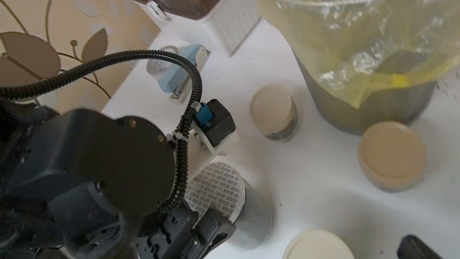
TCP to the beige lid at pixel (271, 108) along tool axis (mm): 355
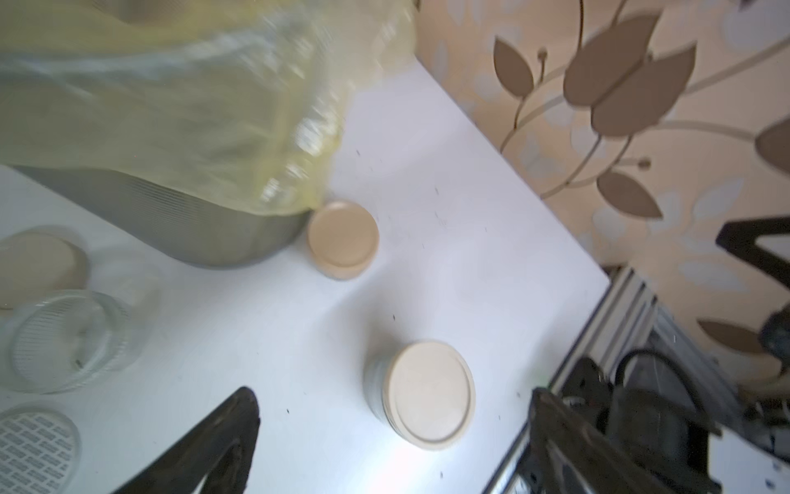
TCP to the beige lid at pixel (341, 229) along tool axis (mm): 223
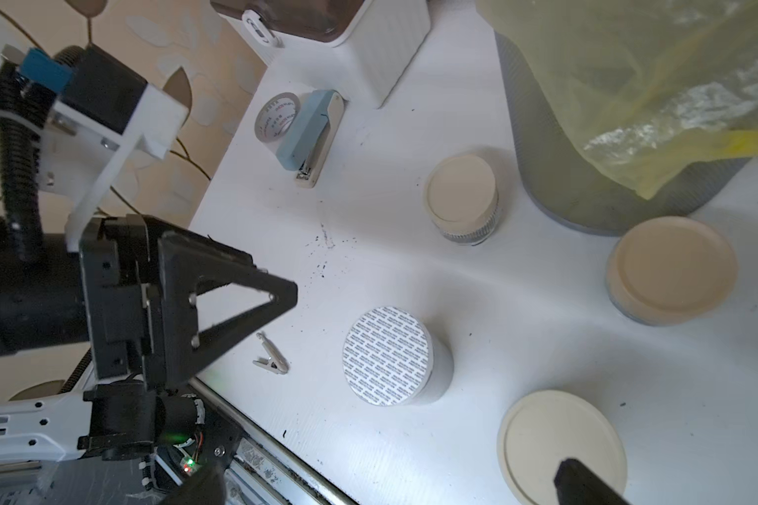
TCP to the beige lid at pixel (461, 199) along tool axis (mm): 301
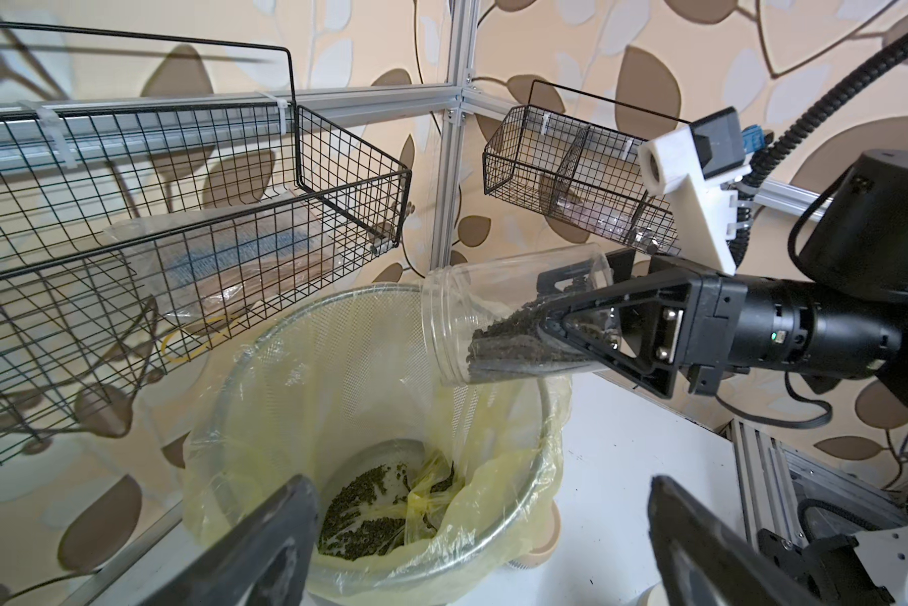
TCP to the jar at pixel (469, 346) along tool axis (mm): 129
